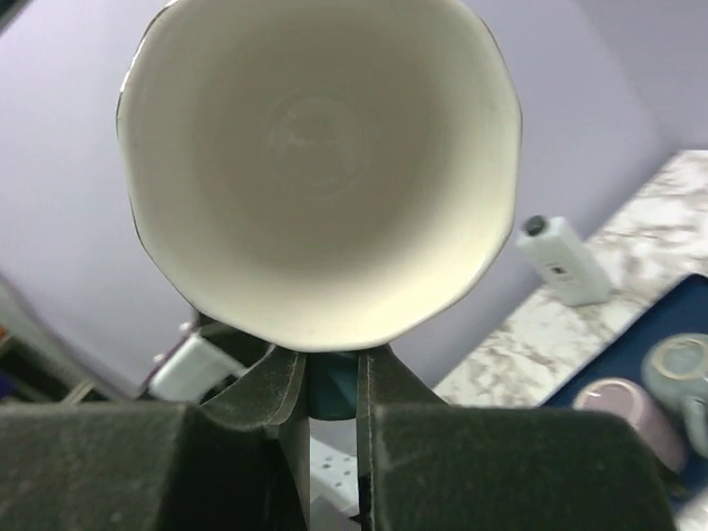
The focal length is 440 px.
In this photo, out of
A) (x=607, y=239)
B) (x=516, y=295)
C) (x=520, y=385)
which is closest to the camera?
(x=520, y=385)

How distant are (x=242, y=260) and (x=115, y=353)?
30.96 inches

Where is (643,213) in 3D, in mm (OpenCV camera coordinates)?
(524, -94, 779)

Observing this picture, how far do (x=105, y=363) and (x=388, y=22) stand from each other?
84.1 cm

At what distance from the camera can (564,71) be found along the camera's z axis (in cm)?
78.4

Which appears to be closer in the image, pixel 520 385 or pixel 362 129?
pixel 362 129

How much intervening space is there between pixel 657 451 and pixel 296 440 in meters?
0.523

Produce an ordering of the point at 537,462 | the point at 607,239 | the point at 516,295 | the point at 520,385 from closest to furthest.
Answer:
1. the point at 537,462
2. the point at 520,385
3. the point at 607,239
4. the point at 516,295

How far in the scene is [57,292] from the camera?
72.8 centimetres

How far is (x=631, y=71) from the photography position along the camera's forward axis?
2.570 feet

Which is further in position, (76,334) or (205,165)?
(76,334)

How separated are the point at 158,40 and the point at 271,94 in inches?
1.19

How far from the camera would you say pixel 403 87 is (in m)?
0.104

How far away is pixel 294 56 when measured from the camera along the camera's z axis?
0.339ft

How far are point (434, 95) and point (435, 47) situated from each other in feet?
0.036

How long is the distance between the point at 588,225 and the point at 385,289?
0.893 m

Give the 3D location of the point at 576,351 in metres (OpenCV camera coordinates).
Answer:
(0.348, 0.135, 0.674)

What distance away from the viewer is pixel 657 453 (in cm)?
45.3

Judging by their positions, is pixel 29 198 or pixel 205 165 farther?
pixel 29 198

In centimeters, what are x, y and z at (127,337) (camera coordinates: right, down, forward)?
(-39.7, 12.6, 76.5)

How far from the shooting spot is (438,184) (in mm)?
108

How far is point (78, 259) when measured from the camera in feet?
2.366

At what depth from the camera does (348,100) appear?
0.370ft
